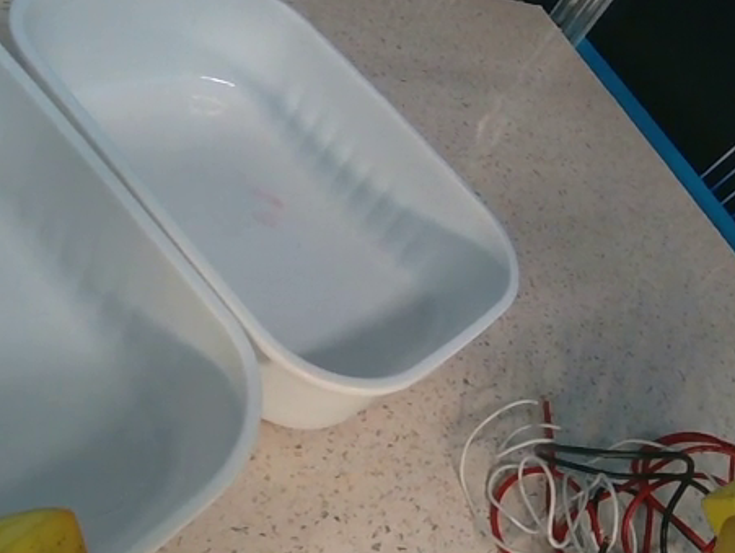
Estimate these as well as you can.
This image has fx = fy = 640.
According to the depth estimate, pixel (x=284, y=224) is 13.9 inches from the camera.
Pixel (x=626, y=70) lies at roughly 29.3 inches from the camera.
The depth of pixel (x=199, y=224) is 12.8 inches.
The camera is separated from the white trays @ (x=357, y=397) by 9.5 inches.
